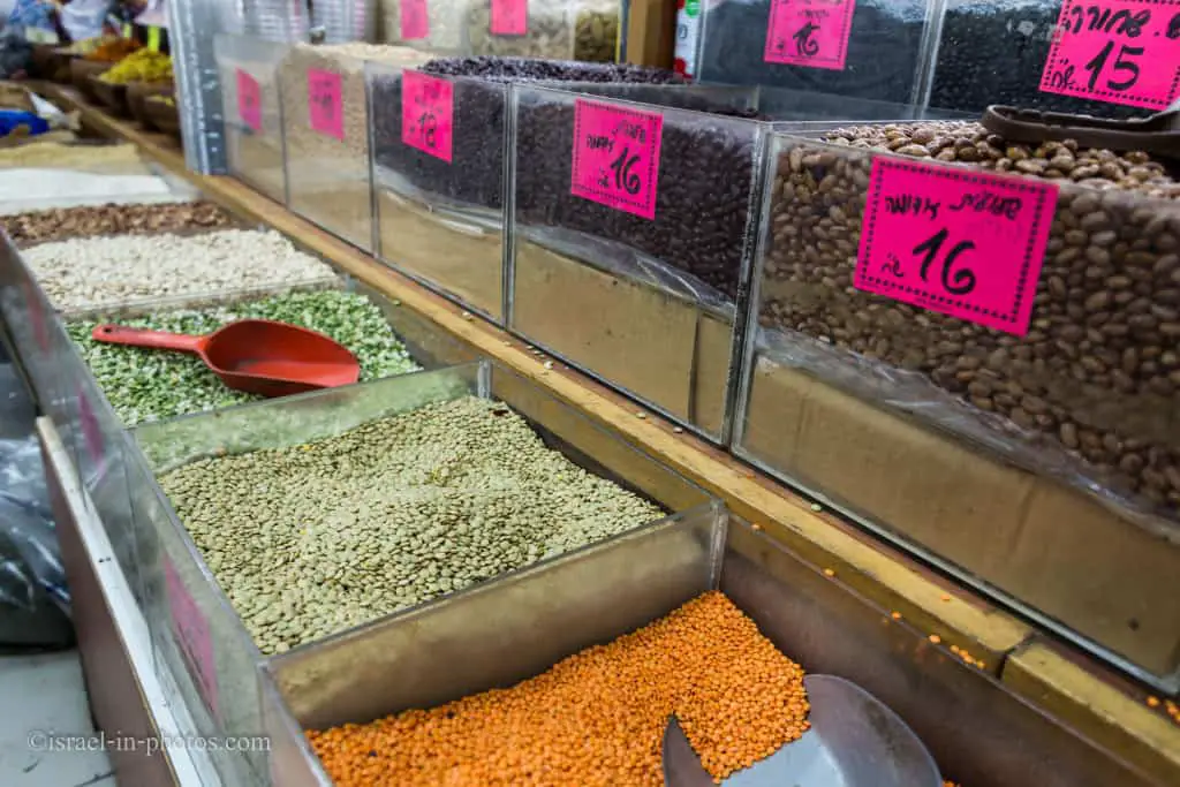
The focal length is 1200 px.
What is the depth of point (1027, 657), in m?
0.738
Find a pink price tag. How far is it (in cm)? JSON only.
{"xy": [954, 241], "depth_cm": 75.0}
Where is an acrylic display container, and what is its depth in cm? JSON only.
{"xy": [636, 255], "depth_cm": 98.9}
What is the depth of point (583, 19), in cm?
143.5
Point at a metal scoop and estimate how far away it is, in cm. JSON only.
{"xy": [254, 355], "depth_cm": 122.0}
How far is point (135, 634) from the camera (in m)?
0.990
